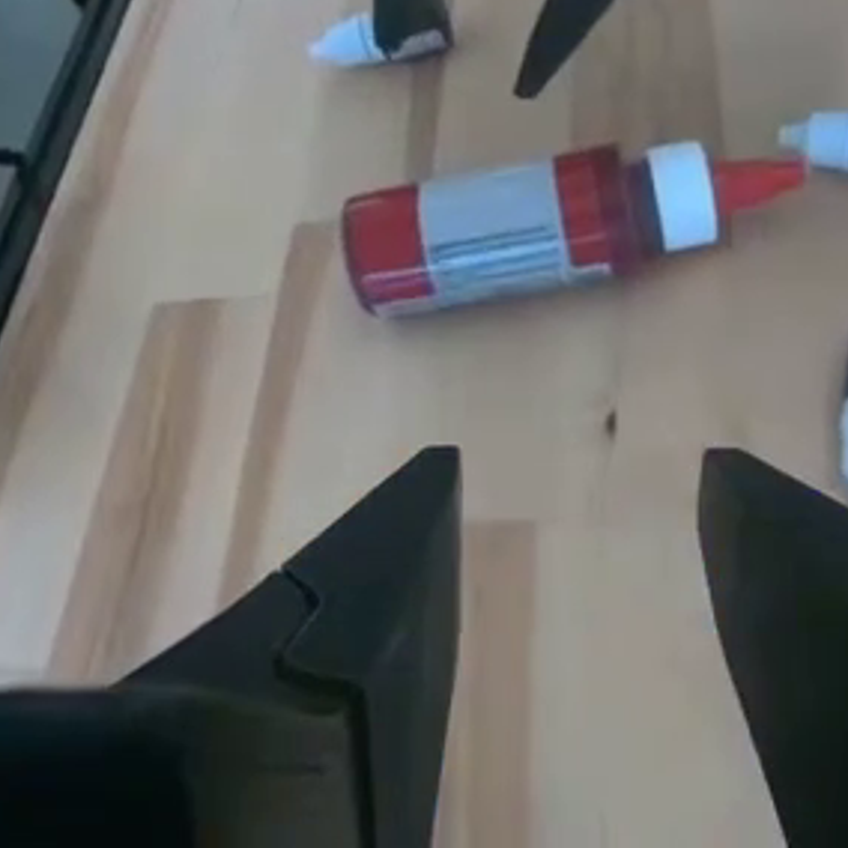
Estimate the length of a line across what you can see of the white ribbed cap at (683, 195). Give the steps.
True size ≈ 2.6 cm
Edge pixels: (674, 145), (693, 245)
Size in the image = √((693 - 674)² + (245 - 145)²) = 102 px
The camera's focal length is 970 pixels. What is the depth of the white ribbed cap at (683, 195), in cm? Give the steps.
Distance = focal length × true size / size in the image = 970 × 2.6 / 102 = 24.7 cm
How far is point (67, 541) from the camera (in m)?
0.264
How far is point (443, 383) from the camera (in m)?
0.263
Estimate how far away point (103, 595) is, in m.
0.252
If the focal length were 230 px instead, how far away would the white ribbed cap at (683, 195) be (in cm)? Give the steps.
Distance = focal length × true size / size in the image = 230 × 2.6 / 102 = 5.9 cm
